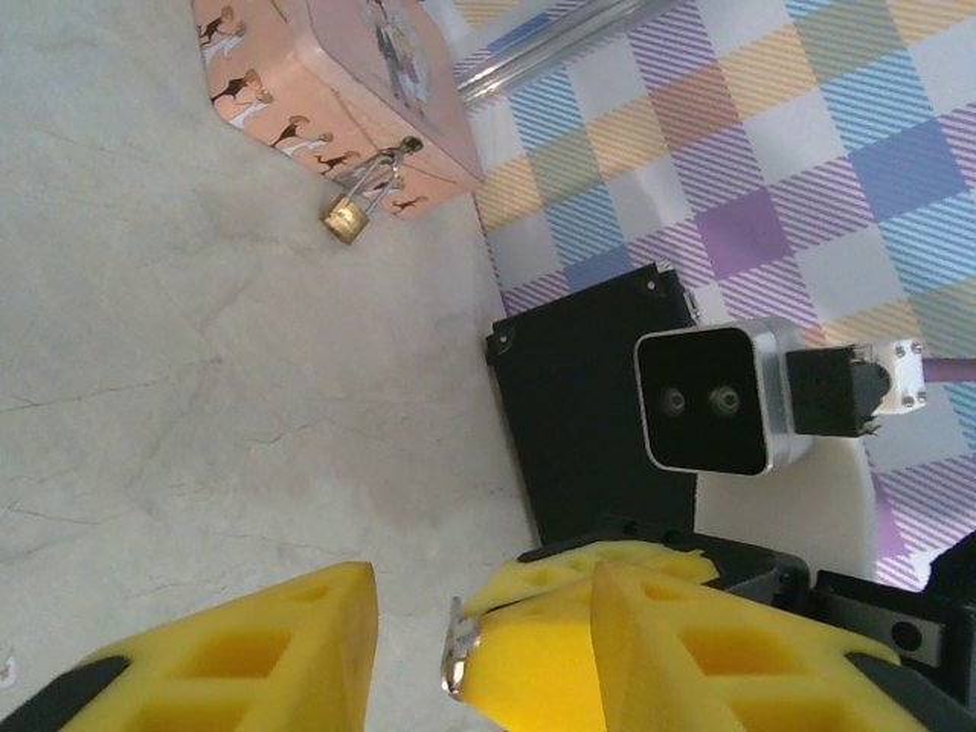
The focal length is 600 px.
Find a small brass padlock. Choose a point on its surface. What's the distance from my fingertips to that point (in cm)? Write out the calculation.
Where the fingertips would meet: pixel (484, 594), depth: about 9.3 cm
Small brass padlock: pixel (343, 217), depth: about 44.5 cm
Forward = object depth - fingertip depth = 44.5 - 9.3 = 35.2 cm
Right of the fingertips: about -10.2 cm
Down from the fingertips: about -14.7 cm
Total distance = sqrt(forward^2 + right^2 + down^2) = sqrt(35.2^2 + (-10.2)^2 + (-14.7)^2) = 39.5 cm
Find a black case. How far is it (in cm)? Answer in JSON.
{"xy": [560, 357], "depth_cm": 60.6}
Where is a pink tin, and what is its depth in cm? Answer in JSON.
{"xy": [327, 80], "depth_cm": 36.5}
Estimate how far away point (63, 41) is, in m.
0.29
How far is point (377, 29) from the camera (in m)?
0.43
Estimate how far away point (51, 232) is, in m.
0.25
